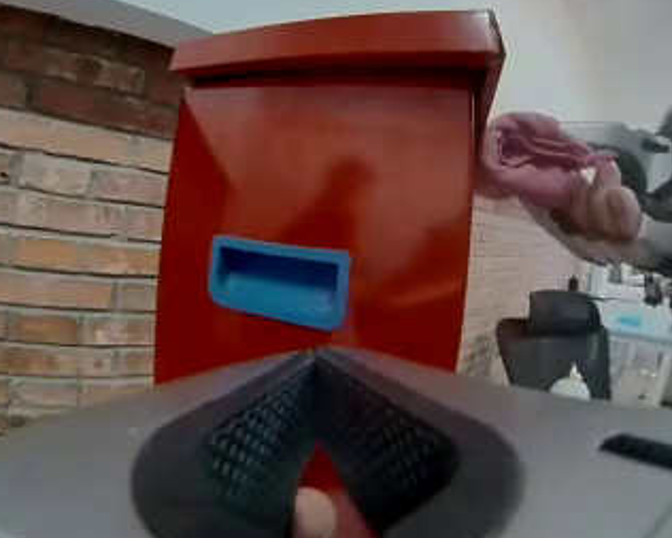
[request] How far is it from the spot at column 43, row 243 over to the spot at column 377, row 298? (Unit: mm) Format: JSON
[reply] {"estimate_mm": 510}
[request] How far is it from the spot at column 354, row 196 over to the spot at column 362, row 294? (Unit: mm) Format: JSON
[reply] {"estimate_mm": 45}
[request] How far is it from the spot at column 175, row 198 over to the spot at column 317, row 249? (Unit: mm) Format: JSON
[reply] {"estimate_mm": 104}
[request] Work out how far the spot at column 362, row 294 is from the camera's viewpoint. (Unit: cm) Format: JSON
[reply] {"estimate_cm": 14.7}
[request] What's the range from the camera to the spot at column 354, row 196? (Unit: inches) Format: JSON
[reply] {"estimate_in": 5.7}
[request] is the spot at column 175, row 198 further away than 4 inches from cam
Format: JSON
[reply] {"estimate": true}
